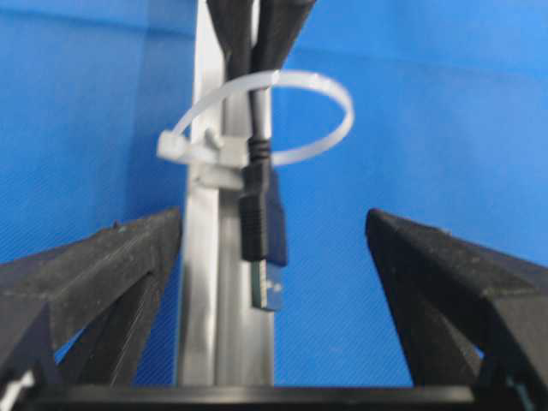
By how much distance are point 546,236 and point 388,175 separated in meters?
0.075

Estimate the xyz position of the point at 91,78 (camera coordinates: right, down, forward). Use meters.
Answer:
(-0.074, -0.053, 0.234)

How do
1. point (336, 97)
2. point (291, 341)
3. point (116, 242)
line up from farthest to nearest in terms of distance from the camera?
point (291, 341) > point (336, 97) > point (116, 242)

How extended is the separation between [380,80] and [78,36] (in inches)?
5.60

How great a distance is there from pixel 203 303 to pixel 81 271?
81 millimetres

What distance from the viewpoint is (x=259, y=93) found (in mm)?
156

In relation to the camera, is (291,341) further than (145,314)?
Yes

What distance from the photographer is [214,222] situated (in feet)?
0.597

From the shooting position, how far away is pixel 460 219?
23.5 centimetres

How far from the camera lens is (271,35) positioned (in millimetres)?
152

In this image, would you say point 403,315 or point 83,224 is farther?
point 83,224

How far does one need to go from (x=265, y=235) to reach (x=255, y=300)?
16mm

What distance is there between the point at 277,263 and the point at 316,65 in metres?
0.148

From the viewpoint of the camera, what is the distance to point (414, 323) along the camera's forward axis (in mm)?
121

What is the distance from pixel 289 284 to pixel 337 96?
0.078 metres

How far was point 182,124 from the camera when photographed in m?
0.174

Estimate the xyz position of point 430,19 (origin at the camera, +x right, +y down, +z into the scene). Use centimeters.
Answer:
(9.0, -9.9, 29.3)

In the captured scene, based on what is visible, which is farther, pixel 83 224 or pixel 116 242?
pixel 83 224

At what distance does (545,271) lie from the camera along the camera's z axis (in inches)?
3.59

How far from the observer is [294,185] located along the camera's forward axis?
22.8cm

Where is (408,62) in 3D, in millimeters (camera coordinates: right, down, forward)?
(73, -71, 275)

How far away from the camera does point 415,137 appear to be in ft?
0.828

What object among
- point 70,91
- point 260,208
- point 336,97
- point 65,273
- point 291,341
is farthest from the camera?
point 70,91
